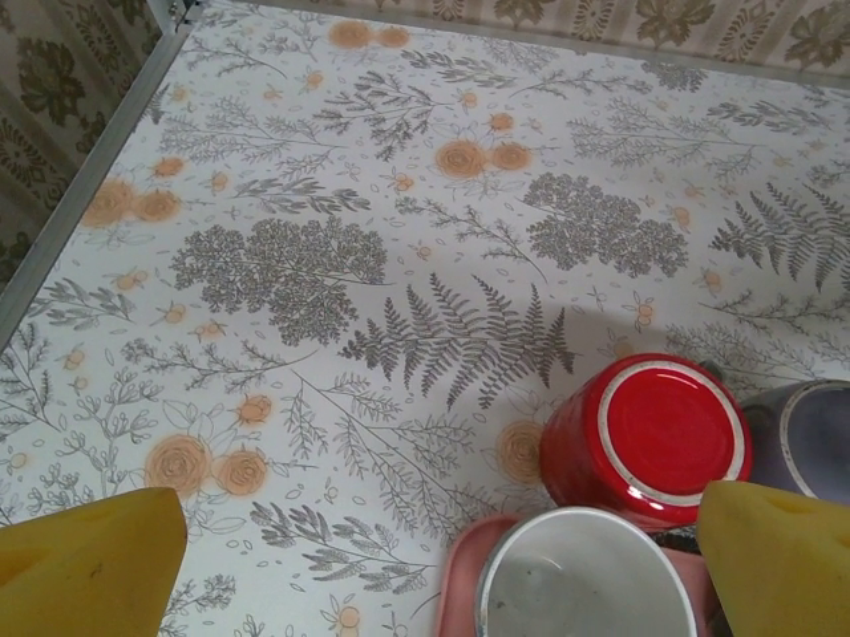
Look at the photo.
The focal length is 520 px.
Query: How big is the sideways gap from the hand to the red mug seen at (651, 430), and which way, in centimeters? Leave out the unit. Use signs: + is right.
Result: +10.3
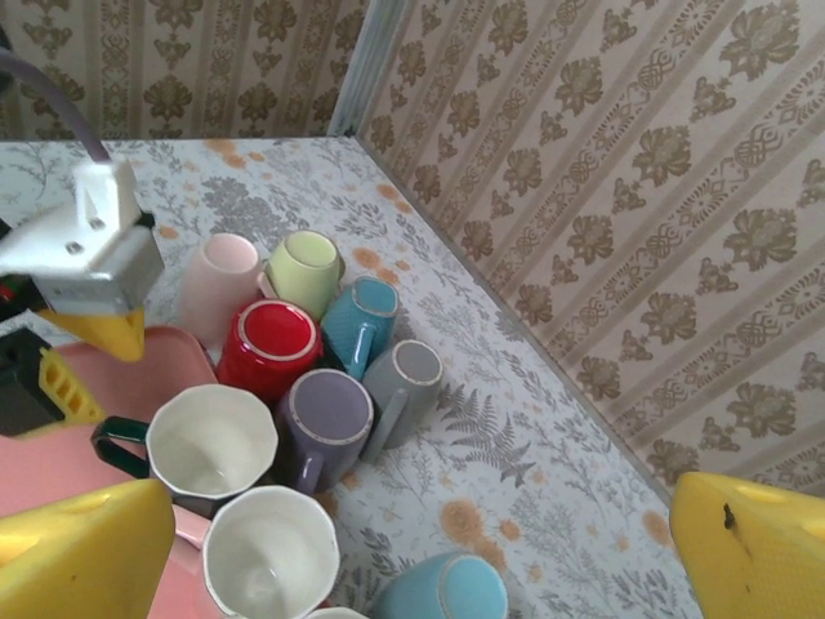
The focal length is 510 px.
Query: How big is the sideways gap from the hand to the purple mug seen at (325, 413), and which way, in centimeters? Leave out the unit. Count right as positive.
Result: -7.5
